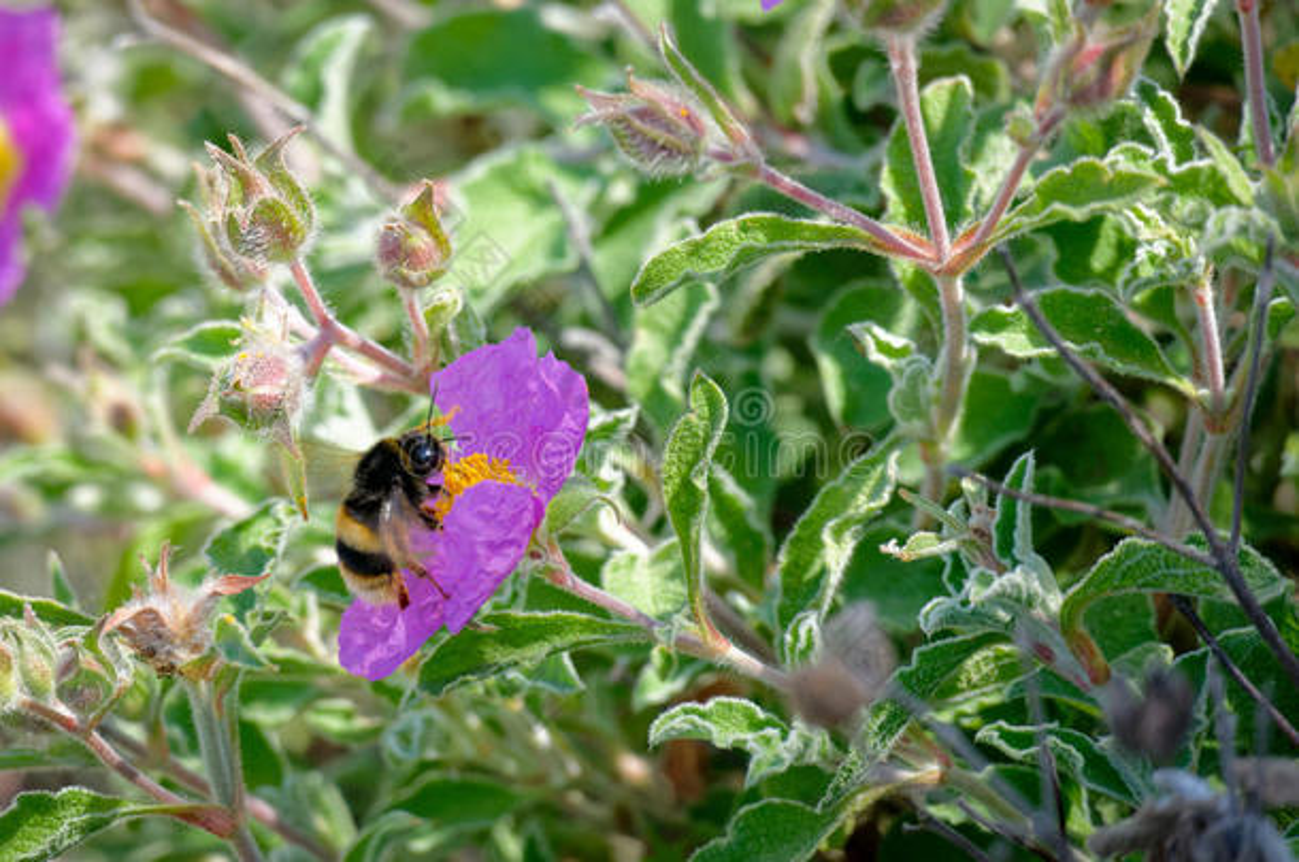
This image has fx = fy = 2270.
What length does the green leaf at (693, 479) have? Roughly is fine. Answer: Roughly 27 mm.
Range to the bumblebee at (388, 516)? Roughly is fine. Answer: Roughly 250 mm.
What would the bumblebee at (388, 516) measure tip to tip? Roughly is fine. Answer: Roughly 20 mm.
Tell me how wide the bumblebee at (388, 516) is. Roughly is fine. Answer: Roughly 11 mm.
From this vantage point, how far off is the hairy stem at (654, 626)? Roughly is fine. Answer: Roughly 248 mm.
